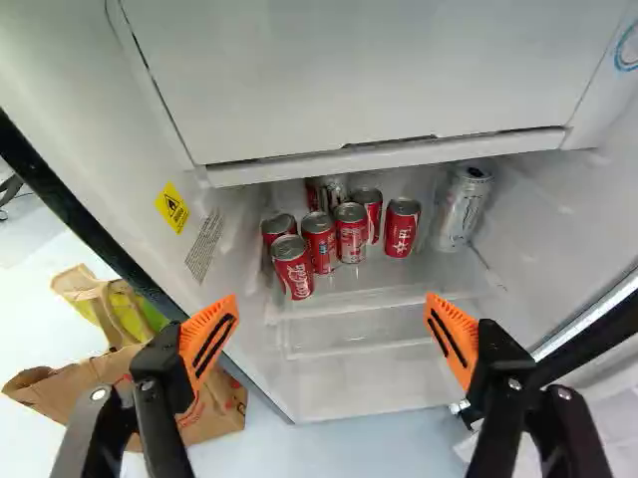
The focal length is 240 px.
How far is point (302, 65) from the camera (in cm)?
15.7
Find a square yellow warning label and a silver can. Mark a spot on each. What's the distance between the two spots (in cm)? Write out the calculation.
Square yellow warning label: at (169, 203), depth ≈ 18.0 cm
Silver can: at (462, 204), depth ≈ 37.3 cm
Offset in the image plane ≈ 33.1 cm
Depth offset = 37.3 - 18.0 = 19.3 cm
Distance = √(offset in the image plane² + depth offset²) = √(33.1² + 19.3²) = 38.3 cm
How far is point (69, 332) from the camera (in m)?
0.80
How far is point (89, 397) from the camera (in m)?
0.10
